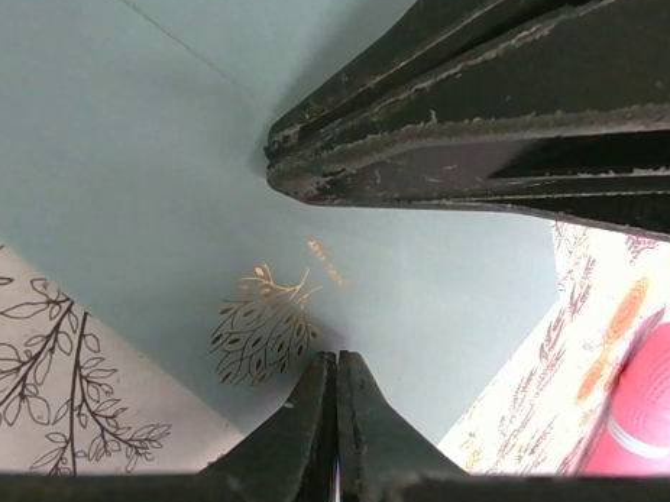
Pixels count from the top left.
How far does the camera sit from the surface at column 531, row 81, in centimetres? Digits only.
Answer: 7.7
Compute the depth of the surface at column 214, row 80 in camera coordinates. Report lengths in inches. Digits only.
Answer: 3.9
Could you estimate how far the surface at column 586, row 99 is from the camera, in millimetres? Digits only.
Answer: 72
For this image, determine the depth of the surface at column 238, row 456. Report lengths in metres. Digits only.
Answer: 0.083
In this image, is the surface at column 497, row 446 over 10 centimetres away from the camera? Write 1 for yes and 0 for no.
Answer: 1
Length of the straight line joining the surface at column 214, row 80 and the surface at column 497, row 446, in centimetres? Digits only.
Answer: 21.8
